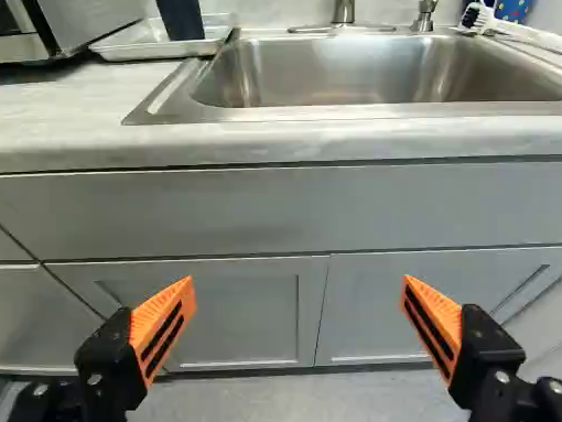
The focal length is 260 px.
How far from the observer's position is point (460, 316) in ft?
0.401

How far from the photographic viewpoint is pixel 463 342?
10.6cm

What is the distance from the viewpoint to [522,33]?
1.667ft

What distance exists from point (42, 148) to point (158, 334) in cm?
29.2

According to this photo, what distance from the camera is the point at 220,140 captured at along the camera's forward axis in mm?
295

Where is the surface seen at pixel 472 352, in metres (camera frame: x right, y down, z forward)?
(0.079, 0.058, 0.101)

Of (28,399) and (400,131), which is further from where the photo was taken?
(400,131)

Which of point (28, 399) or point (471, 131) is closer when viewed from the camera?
point (28, 399)

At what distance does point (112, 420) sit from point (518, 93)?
583 mm

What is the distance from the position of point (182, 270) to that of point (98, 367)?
335 mm

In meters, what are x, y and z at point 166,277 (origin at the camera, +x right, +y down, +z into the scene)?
(-0.186, 0.109, 0.436)

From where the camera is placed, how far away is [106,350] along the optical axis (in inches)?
4.25

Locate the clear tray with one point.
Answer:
(121,50)

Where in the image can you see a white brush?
[543,39]

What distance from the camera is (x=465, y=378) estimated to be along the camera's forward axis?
104mm

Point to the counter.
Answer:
(33, 127)

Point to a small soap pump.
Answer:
(424, 13)

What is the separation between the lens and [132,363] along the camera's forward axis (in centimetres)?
11.5

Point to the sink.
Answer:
(375, 69)

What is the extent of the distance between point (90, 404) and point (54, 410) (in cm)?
1.9

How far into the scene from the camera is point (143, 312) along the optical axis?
0.139 meters
